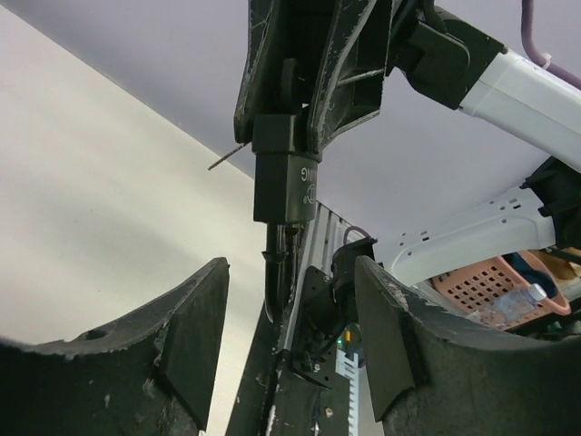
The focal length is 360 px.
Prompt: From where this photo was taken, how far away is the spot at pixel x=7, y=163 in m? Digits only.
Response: 0.40

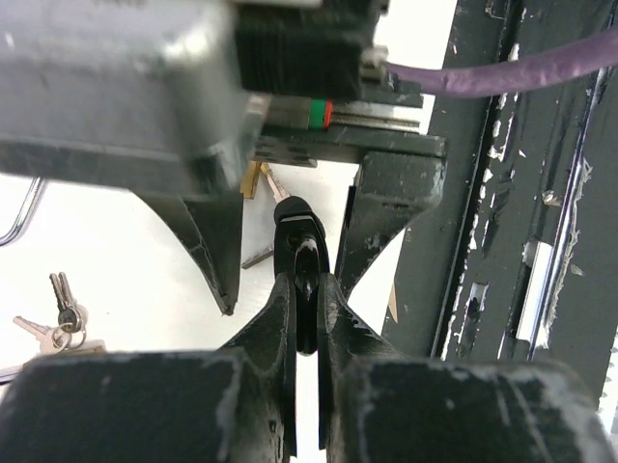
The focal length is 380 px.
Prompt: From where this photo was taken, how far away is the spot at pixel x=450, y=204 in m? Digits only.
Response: 0.28

